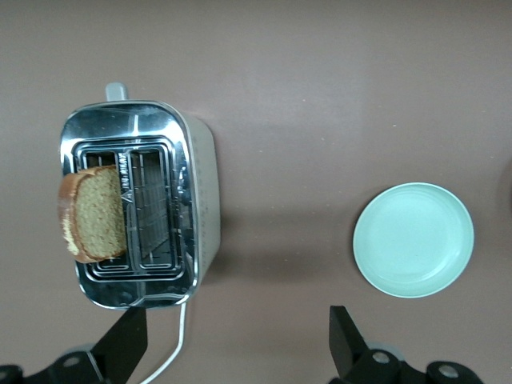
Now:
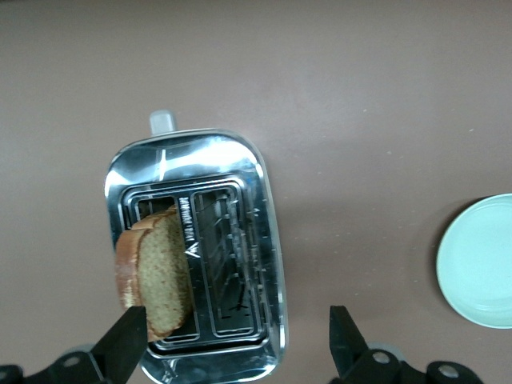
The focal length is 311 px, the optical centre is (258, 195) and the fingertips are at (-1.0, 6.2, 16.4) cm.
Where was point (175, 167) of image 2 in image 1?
[116, 128]
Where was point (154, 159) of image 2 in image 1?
[100, 120]
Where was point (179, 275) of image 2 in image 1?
[118, 218]
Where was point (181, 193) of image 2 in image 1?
[120, 149]
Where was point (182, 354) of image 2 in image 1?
[114, 280]
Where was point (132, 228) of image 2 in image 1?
[77, 172]
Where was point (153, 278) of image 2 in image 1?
[90, 213]
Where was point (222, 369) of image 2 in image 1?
[144, 294]
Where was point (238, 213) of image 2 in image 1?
[164, 169]
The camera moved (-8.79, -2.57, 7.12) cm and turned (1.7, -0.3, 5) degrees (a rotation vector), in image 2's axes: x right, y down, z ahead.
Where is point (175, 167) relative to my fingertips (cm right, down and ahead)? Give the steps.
Match in image 1: (116, 128)
Lens distortion: small
Corrected for the turn = (116, 128) rotated by (-1.7, 0.3, -5) degrees = (114, 150)
Disparity in x = 114 − 175 = -61 px
Pixels from centre = 114 − 258 = -144 px
Depth = (focal length × move right − pixels from centre × move ahead) / disparity = (311 × (-8.79) − (-144) × 7.12) / (-61) = (-2733.69 − (-1025.28)) / (-61) = -1708.41 / (-61) = 28.0 cm
Right of the camera = (x − centre x) × depth / focal length = (175 − 258) × 28.0 / 311 = -7.5 cm
Down from the camera = (y − centre y) × depth / focal length = (167 − 195) × 28.0 / 311 = -2.5 cm
From the fingertips = (right, down, depth) − fingertips = (-7.5, -2.5, 28.0) − (-1.0, 6.2, 16.4) = (-6.5, -8.7, 11.6) cm
If I closed now, would that point be between the fingertips? no
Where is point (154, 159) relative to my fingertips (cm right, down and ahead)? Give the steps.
Match in image 1: (100, 120)
Lens distortion: small
Corrected for the turn = (100, 120) rotated by (-1.7, 0.3, -5) degrees = (98, 144)
Disparity in x = 98 − 154 = -56 px
Pixels from centre = 98 − 258 = -160 px
Depth = (focal length × move right − pixels from centre × move ahead) / disparity = (311 × (-8.79) − (-160) × 7.12) / (-56) = (-2733.69 − (-1139.2)) / (-56) = -1594.49 / (-56) = 28.5 cm
Right of the camera = (x − centre x) × depth / focal length = (154 − 258) × 28.5 / 311 = -9.5 cm
Down from the camera = (y − centre y) × depth / focal length = (159 − 195) × 28.5 / 311 = -3.3 cm
From the fingertips = (right, down, depth) − fingertips = (-9.5, -3.3, 28.5) − (-1.0, 6.2, 16.4) = (-8.5, -9.5, 12.1) cm
If I closed now, would that point be between the fingertips? no
